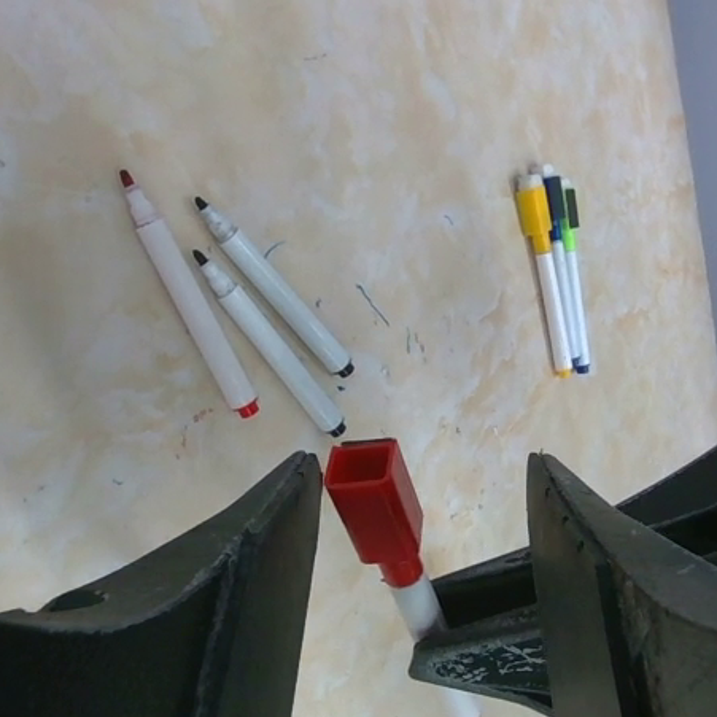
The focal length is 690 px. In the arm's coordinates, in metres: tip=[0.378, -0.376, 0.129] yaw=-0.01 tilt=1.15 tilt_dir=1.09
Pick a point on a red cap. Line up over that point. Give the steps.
Red cap: at (369, 488)
Going straight down, the gripper lands at: (179, 458)
Error right in the image ≈ -0.023 m (measured parallel to the ground, though from here the point appears right of the landing spot)
Error up in the image ≈ -0.002 m
Image right, in the arm's axes = (cos(yaw), sin(yaw)) = (cos(-0.01), sin(-0.01)) = (1.000, -0.010)
Image up, in the arm's axes = (-sin(yaw), cos(yaw)) = (0.010, 1.000)
Move = error right × image right + error up × image up = -0.023 × (1.000, -0.010) + (-0.002) × (0.010, 1.000) = (-0.023, -0.002) m
Target = tip + move = (0.378, -0.376) + (-0.023, -0.002) = (0.355, -0.378) m
Distance to move = √((-0.023)² + (-0.002)²) = 0.023 m
Lined up before the move (within 0.02 m)? 0.023 ≥ 0.02, so no
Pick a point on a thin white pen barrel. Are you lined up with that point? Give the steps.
Thin white pen barrel: at (244, 255)
Going straight down, the gripper lands at: (179, 458)
Error right in the image ≈ 0.016 m
Error up in the image ≈ 0.069 m
Image right, in the arm's axes = (cos(yaw), sin(yaw)) = (cos(-0.01), sin(-0.01)) = (1.000, -0.010)
Image up, in the arm's axes = (-sin(yaw), cos(yaw)) = (0.010, 1.000)
Move = error right × image right + error up × image up = 0.016 × (1.000, -0.010) + 0.069 × (0.010, 1.000) = (0.017, 0.069) m
Target = tip + move = (0.378, -0.376) + (0.017, 0.069) = (0.395, -0.307) m
Distance to move = √(0.017² + 0.069²) = 0.071 m
Lined up (within 0.02 m)? 0.071 ≥ 0.02, so no
